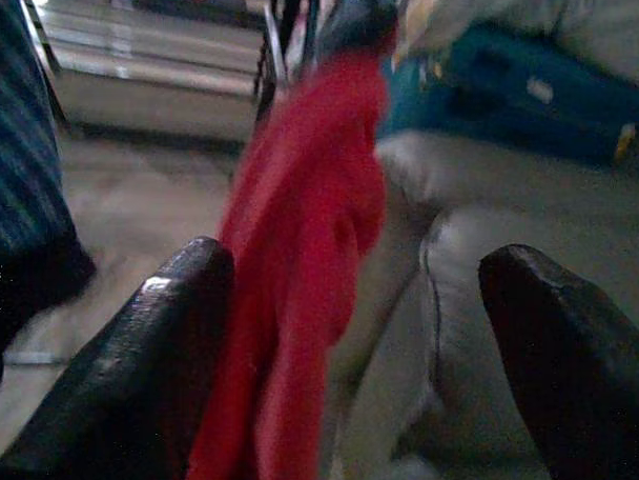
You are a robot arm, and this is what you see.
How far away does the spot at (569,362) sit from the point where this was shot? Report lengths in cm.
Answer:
about 6.8 cm
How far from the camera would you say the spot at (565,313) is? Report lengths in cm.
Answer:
about 6.9 cm
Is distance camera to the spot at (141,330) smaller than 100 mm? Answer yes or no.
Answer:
yes
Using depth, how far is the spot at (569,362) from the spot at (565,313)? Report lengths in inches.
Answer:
about 0.3 in
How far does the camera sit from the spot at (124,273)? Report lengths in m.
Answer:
about 0.872 m
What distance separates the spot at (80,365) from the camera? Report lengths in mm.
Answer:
about 58 mm
